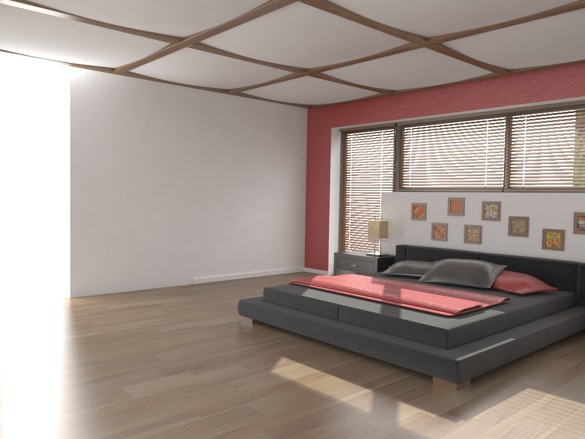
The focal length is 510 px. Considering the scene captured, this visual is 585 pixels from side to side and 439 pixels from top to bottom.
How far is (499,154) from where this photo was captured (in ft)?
18.2

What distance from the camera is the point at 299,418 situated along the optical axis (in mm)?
2554

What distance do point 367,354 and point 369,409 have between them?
762 millimetres

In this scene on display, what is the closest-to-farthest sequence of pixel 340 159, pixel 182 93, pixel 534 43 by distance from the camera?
pixel 534 43, pixel 182 93, pixel 340 159

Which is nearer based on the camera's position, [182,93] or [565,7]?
[565,7]

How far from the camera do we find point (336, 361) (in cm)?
345

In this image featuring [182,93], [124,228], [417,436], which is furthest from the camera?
[182,93]

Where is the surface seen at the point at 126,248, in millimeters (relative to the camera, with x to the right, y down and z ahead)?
(-1892, 335, 5775)

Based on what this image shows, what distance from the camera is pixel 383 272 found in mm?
5279

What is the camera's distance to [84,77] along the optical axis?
5379 millimetres

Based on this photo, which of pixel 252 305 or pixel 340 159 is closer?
pixel 252 305

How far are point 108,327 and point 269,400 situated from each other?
202cm

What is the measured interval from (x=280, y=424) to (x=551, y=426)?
1.35 m

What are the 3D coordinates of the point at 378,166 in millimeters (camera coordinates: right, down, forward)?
(1153, -716, 6792)

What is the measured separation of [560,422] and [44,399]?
2699mm

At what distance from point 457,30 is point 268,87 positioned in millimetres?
2527

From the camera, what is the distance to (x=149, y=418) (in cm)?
252

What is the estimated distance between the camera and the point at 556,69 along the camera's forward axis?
16.1ft

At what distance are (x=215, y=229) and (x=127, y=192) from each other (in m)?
1.26

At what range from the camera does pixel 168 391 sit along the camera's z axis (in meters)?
2.88

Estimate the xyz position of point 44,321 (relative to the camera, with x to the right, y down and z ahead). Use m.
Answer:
(-2.14, 0.88, 4.39)

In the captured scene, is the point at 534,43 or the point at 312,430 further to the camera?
the point at 534,43

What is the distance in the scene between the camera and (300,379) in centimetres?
310
